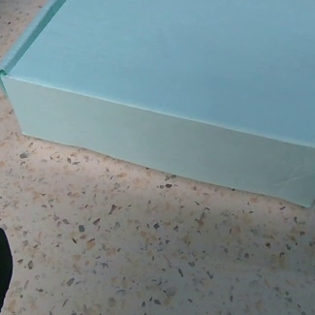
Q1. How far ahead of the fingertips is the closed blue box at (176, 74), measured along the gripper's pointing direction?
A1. The closed blue box at (176, 74): 9 centimetres.

